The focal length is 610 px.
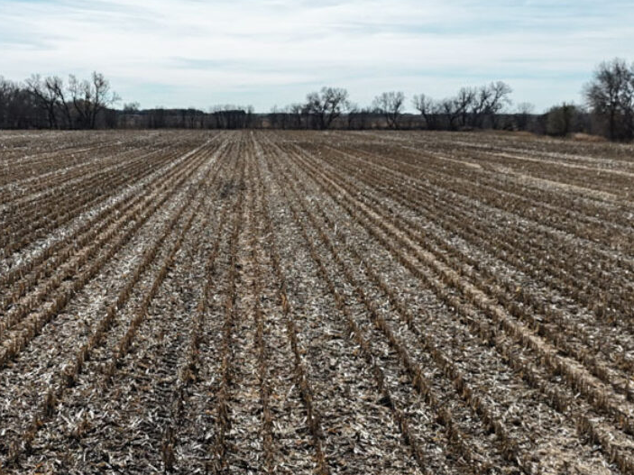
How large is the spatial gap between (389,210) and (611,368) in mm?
13104

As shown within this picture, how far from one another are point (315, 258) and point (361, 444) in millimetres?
8103

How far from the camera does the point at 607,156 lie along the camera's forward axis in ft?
165

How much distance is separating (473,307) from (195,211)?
11.6 metres

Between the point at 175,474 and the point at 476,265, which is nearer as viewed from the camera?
the point at 175,474

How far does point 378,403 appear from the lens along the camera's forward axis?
7.06 m

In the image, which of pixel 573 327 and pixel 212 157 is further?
pixel 212 157

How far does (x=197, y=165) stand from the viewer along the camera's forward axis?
1497 inches

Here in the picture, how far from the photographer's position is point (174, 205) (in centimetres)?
2133

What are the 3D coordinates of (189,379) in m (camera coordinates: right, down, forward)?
(-1.58, 1.75, 7.30)

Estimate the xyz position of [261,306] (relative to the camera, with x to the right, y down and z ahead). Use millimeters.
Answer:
(-987, 1175, 10357)

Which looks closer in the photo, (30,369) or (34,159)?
(30,369)

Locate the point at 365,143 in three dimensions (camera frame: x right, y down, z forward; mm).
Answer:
(4942, -10181, 67869)

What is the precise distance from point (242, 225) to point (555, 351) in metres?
10.6

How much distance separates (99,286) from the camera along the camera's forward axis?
11018 mm

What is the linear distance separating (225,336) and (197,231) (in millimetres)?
8317

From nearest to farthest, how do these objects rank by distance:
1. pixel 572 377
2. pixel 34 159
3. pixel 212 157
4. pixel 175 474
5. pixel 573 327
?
1. pixel 175 474
2. pixel 572 377
3. pixel 573 327
4. pixel 34 159
5. pixel 212 157

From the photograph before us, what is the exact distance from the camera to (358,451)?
6005 millimetres

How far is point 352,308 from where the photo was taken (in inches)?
413

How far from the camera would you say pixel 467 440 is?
6.38m

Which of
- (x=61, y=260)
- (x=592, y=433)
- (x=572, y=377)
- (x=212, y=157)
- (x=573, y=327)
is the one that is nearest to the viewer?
(x=592, y=433)

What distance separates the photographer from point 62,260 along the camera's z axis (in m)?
12.5

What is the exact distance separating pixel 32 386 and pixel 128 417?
1.45m
